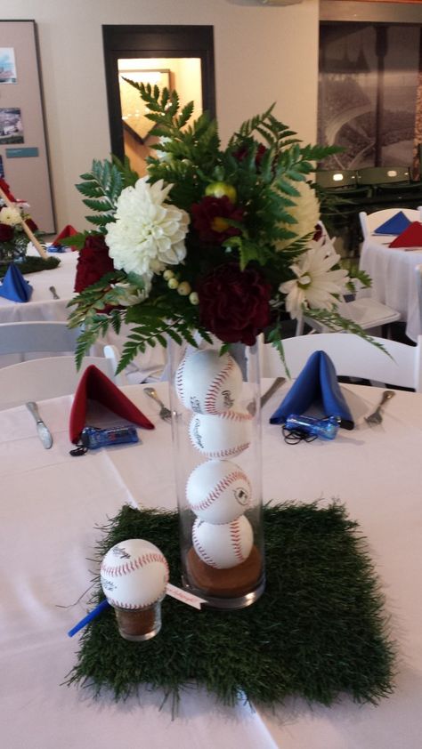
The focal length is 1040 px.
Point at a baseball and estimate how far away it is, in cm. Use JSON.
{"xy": [133, 574], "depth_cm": 107.1}
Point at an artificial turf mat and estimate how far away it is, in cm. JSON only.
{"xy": [262, 636], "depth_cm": 109.2}
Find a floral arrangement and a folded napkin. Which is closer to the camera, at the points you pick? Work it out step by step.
Floral arrangement: pixel (206, 236), depth: about 100.7 cm
Folded napkin: pixel (315, 392), depth: about 165.0 cm
Compare the depths: 100.7 < 165.0
Closer: floral arrangement
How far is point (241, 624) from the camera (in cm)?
110.7
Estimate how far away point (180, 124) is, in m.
1.088
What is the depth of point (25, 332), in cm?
199.0
